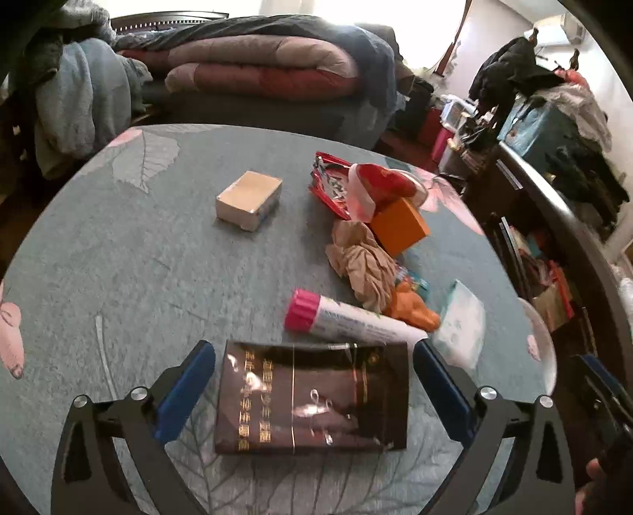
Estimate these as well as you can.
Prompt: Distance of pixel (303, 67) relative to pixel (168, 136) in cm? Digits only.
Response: 34.0

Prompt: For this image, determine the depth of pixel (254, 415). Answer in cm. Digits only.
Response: 9.0

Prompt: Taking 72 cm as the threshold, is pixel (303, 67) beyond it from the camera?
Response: no

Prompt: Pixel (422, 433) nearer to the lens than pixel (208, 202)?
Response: yes

